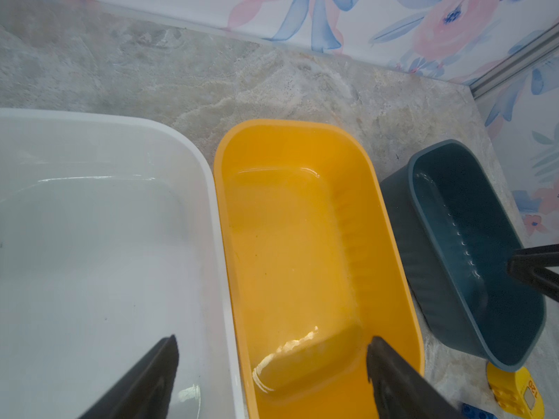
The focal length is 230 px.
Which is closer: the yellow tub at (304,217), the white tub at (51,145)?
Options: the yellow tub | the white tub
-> the white tub
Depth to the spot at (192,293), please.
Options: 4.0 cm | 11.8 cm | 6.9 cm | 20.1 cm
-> 20.1 cm
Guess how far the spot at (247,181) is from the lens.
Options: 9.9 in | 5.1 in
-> 9.9 in
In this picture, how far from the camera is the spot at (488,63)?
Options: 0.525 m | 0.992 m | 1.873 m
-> 0.525 m
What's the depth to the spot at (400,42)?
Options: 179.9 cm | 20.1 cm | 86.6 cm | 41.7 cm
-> 41.7 cm
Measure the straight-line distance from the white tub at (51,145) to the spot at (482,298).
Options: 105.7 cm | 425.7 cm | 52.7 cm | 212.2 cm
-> 52.7 cm
